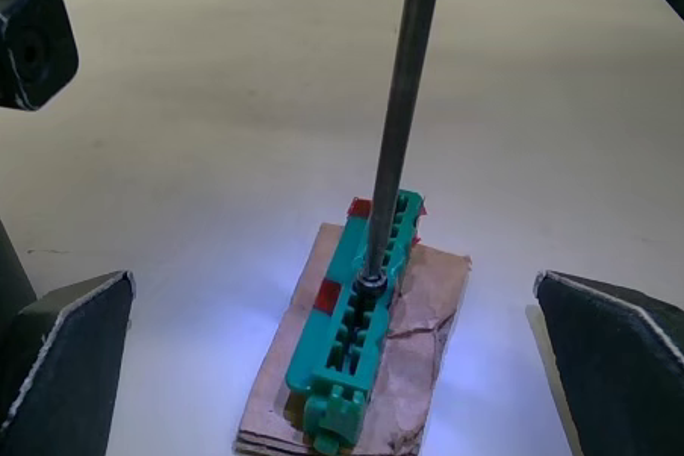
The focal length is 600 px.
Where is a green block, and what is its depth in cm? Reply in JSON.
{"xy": [332, 368], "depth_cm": 9.0}
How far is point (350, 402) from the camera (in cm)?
8.6
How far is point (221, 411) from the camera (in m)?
0.096
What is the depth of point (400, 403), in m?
0.095
